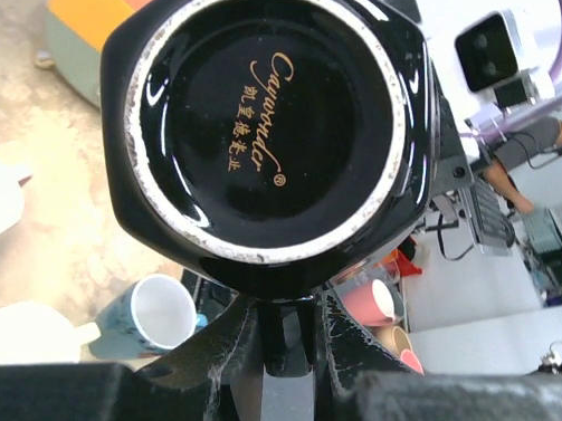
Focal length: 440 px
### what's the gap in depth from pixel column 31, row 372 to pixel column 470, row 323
Around 246.2 centimeters.

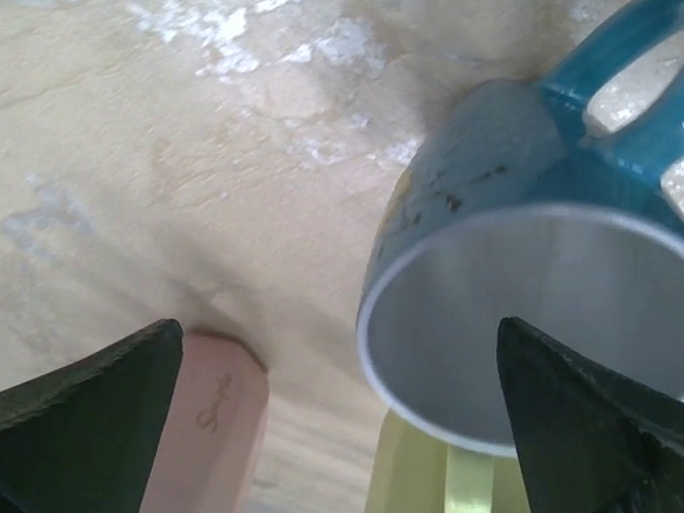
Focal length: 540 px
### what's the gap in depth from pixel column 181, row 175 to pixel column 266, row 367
Around 7.4 centimeters.

